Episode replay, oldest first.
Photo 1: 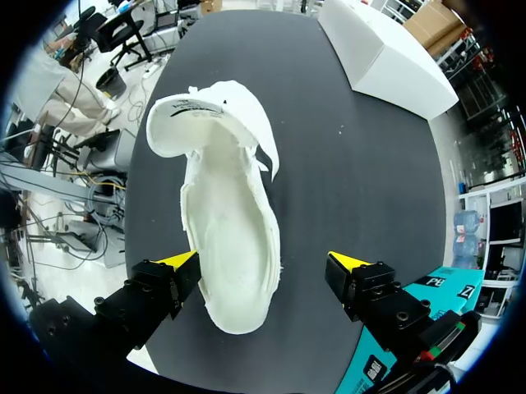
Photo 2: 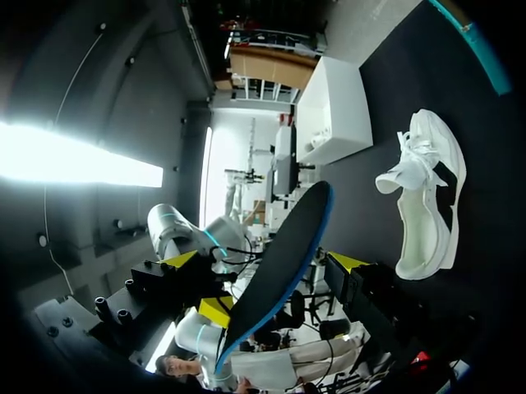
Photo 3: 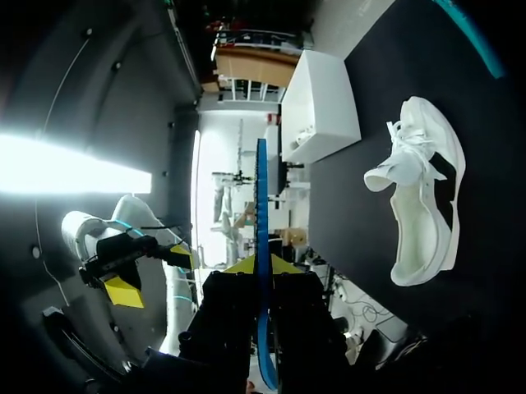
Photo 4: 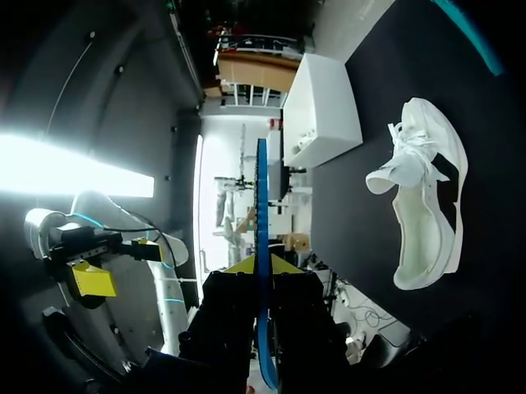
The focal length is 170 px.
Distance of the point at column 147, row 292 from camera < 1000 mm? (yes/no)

no

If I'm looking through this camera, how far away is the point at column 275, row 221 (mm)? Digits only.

3778

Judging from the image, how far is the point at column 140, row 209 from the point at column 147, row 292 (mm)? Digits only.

1817

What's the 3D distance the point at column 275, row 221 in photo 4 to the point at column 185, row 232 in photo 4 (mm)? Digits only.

2597

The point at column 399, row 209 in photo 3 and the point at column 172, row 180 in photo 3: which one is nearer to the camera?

point at column 399, row 209 in photo 3

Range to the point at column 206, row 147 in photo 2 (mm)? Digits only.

4631

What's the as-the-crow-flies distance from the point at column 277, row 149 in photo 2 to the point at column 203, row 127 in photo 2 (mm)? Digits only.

3567

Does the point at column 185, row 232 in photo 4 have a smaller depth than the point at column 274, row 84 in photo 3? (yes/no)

no

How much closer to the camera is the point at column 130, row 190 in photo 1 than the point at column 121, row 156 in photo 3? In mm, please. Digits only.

2037

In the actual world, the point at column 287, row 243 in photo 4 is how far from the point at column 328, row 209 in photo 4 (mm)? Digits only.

2510

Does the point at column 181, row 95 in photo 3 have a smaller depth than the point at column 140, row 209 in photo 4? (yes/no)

no

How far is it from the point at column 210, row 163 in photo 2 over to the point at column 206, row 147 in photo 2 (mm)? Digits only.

462

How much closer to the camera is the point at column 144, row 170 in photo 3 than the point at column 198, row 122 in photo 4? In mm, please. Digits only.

1457

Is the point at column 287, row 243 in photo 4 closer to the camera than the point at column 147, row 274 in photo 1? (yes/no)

no

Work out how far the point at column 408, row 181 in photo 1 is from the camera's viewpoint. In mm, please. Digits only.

259

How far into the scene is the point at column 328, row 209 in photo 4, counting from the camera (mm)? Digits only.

619

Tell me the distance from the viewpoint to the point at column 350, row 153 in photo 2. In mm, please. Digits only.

538

